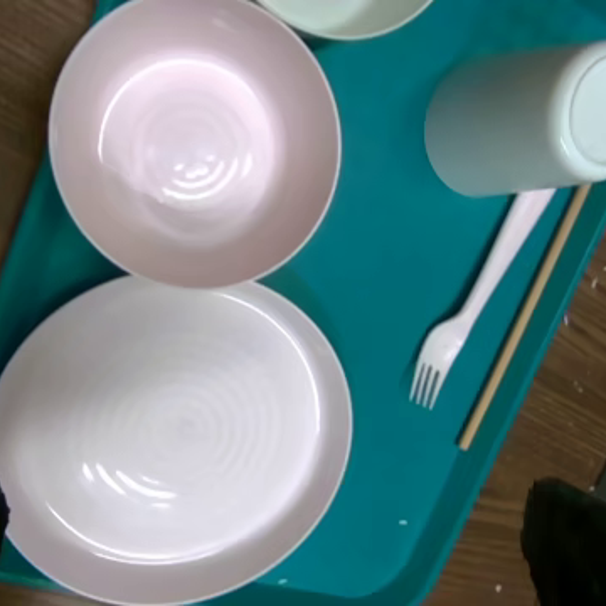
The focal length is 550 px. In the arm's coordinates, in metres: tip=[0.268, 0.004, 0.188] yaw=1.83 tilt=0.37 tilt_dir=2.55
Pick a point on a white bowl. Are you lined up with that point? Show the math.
White bowl: pixel (194, 116)
Where the gripper would land: (159, 297)
Gap right in the picture ~ 0.019 m
Gap up in the picture ~ 0.084 m
Picture right, in the arm's axes = (cos(yaw), sin(yaw)) = (cos(1.83), sin(1.83)) = (-0.256, 0.967)
Picture up, in the arm's axes = (-sin(yaw), cos(yaw)) = (-0.967, -0.256)
Move = gap right * picture right + gap up * picture up = 0.019 * (-0.256, 0.967) + 0.084 * (-0.967, -0.256) = (-0.086, -0.003) m
New position = tip + move = (0.268, 0.004) + (-0.086, -0.003) = (0.182, 0.001) m
Length of the move = sqrt((-0.086)**2 + (-0.003)**2) = 0.086 m
Lined up (within 0.02 m)? 0.086 >= 0.02, so no
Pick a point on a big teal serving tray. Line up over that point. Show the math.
Big teal serving tray: pixel (377, 278)
Where the gripper would land: (159, 297)
Gap right in the picture ~ 0.123 m
Gap up in the picture ~ 0.003 m
Picture right, in the arm's axes = (cos(yaw), sin(yaw)) = (cos(1.83), sin(1.83)) = (-0.256, 0.967)
Picture up, in the arm's axes = (-sin(yaw), cos(yaw)) = (-0.967, -0.256)
Move = gap right * picture right + gap up * picture up = 0.123 * (-0.256, 0.967) + 0.003 * (-0.967, -0.256) = (-0.034, 0.118) m
New position = tip + move = (0.268, 0.004) + (-0.034, 0.118) = (0.234, 0.122) m
Length of the move = sqrt((-0.034)**2 + 0.118**2) = 0.123 m
Lined up to begin with (within 0.02 m)? 0.123 >= 0.02, so no
